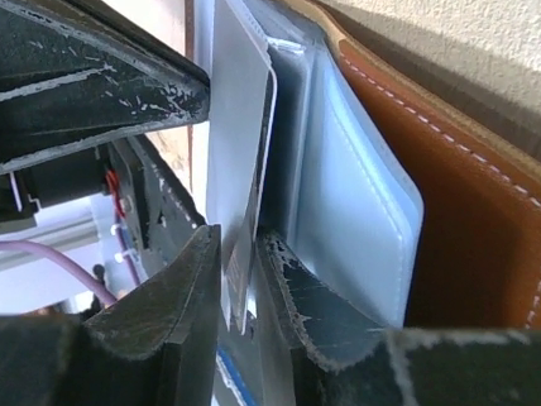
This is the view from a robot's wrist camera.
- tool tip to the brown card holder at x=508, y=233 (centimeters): 7.9
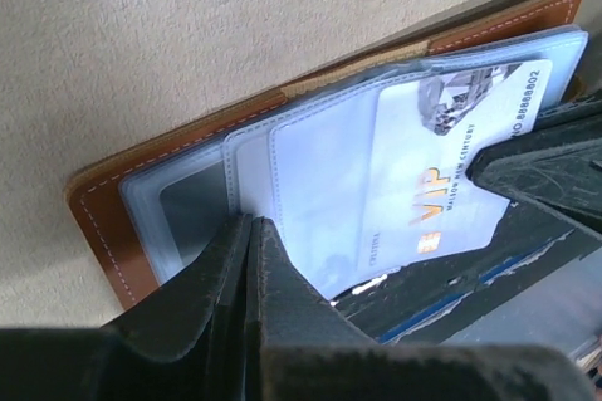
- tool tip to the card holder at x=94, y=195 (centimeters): 4.4
